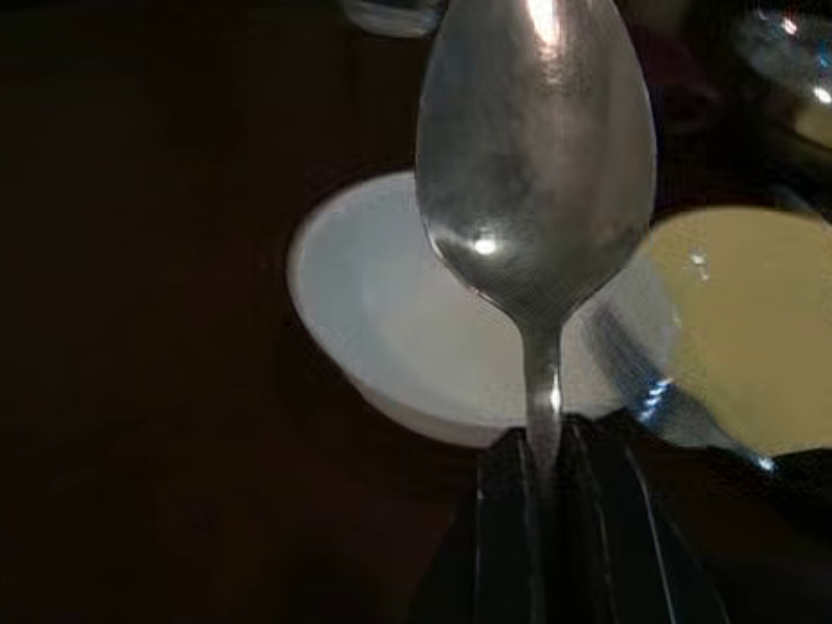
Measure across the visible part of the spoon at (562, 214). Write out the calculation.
True size ≈ 3.9 cm
Opposite edges: (419, 209), (647, 218)
Size in pixels = √((647 − 419)² + (218 − 209)²) = 228 px
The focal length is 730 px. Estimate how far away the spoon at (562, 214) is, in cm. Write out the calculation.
Depth = focal length × true size ÷ size in pixels = 730 × 3.9 ÷ 228 = 12.5 cm
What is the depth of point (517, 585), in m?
0.073
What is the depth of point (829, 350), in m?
0.373
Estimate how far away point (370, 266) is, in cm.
31.0
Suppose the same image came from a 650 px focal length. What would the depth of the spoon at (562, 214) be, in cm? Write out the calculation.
Depth = focal length × true size ÷ size in pixels = 650 × 3.9 ÷ 228 = 11.1 cm
